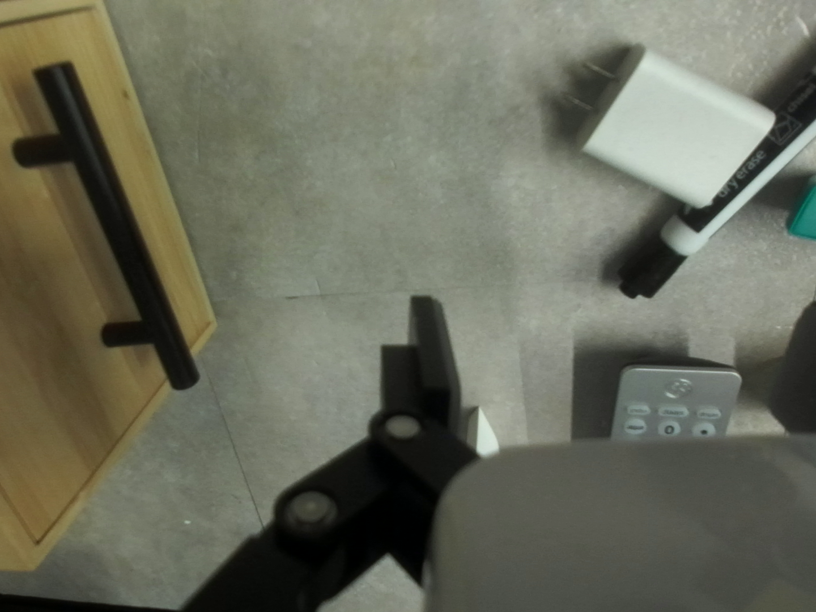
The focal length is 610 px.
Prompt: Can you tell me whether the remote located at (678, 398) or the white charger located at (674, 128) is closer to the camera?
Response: The closer one is the white charger.

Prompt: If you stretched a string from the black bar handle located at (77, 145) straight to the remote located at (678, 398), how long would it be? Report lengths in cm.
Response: Around 26.3 centimeters, point to point.

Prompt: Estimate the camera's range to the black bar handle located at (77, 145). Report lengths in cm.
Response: Looks like 20.2 centimeters.

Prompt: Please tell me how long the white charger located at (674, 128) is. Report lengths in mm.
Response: I'd put the white charger located at (674, 128) at 56 millimeters.

